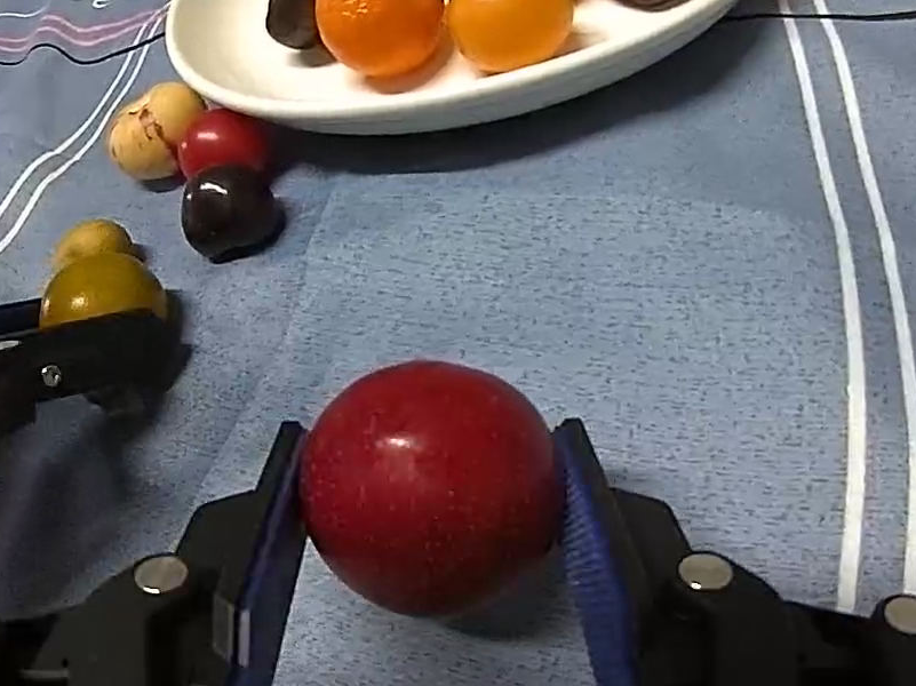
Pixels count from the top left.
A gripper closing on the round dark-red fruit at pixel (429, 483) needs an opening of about 38 millimetres.
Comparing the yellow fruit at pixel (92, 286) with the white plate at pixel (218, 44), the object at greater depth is the white plate.
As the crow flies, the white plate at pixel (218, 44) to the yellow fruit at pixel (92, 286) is 131 millimetres.
